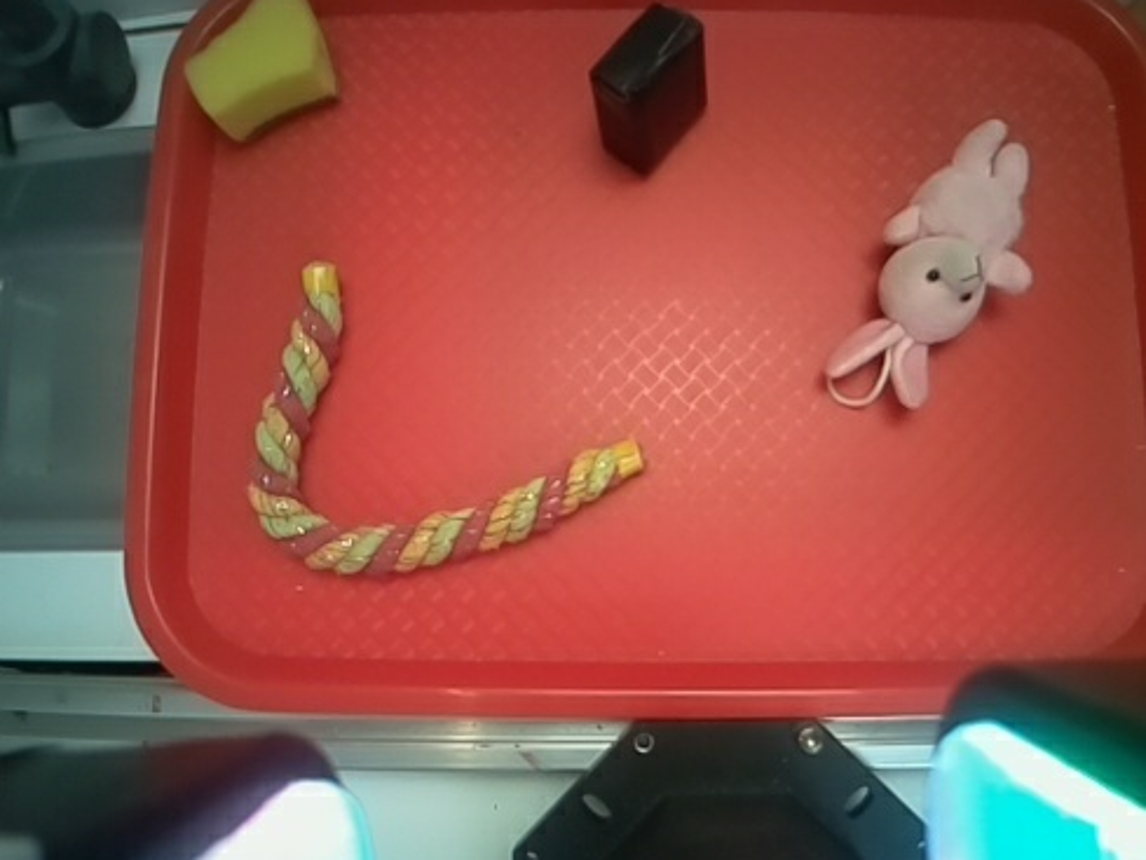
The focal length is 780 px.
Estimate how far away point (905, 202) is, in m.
0.299
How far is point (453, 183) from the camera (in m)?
0.297
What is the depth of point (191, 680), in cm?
27.2
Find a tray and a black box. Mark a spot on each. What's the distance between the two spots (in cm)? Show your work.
Tray: at (673, 680), depth: about 27.5 cm
Black box: at (650, 85), depth: about 25.4 cm
Gap in the image plane: about 20.3 cm
Depth gap = 27.5 - 25.4 = 2.1 cm
Straight-line distance = sqrt(gap in the image plane^2 + depth gap^2) = sqrt(20.3^2 + 2.1^2) = 20.4 cm
